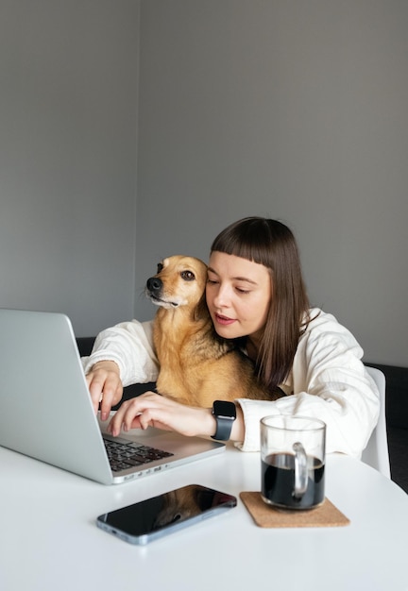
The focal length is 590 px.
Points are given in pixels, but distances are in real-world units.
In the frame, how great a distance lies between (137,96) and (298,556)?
144 inches

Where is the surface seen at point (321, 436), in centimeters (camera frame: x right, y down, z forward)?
(14, 17, 73)

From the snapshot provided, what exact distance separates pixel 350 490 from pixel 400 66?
2.28m

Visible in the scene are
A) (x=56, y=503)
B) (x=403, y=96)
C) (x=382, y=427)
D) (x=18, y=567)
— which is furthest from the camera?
(x=403, y=96)

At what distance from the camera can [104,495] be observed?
2.53 ft

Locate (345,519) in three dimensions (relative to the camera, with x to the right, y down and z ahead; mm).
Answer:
(164, 261, 690)

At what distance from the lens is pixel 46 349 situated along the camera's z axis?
2.54ft

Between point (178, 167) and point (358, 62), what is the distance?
125 cm

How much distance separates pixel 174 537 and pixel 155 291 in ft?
3.05

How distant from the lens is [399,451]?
7.43 ft

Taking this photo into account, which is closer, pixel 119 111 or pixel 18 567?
pixel 18 567

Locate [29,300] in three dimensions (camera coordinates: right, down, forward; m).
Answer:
(-0.98, 0.03, 3.34)

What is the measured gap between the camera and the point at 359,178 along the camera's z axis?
2.73 meters

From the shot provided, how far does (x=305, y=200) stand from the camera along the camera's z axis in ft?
9.64

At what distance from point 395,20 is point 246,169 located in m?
1.01

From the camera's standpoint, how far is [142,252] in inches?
152

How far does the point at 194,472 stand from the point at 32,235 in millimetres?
2698

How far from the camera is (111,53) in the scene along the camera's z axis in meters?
3.72

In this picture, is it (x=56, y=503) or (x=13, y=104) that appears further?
(x=13, y=104)

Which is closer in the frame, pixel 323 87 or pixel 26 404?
pixel 26 404

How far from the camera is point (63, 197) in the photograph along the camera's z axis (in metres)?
3.48

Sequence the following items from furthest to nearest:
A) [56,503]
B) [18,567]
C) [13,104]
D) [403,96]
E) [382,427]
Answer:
[13,104]
[403,96]
[382,427]
[56,503]
[18,567]

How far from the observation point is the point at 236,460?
3.10 ft
